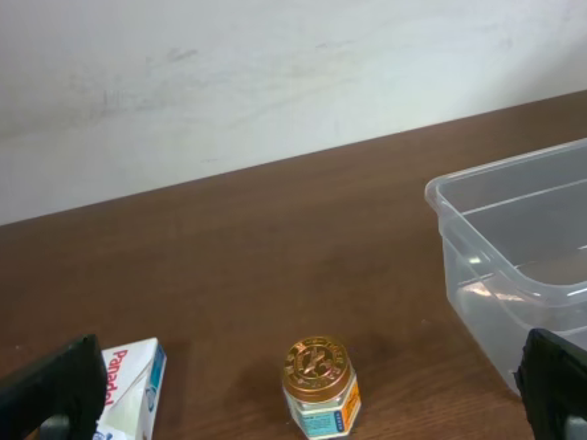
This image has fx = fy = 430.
left-right and up-down from the tool axis to the container at [320, 375]	Right 0.2 centimeters, down 11.7 centimeters
the container at [320, 375] distance along gripper axis	9.9 centimeters
